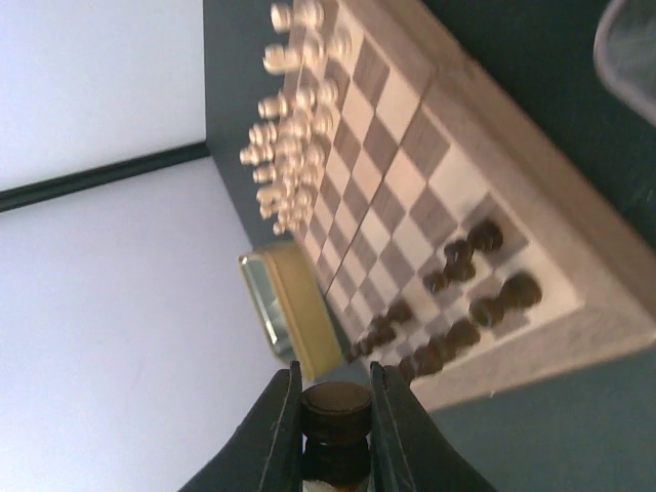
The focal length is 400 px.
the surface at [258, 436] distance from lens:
6.0 centimeters
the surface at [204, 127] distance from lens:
86.3 centimeters
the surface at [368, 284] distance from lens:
33.2 centimeters
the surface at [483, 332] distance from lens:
22.6 centimeters
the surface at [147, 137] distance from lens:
81.6 centimeters
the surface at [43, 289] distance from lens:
74.4 centimeters
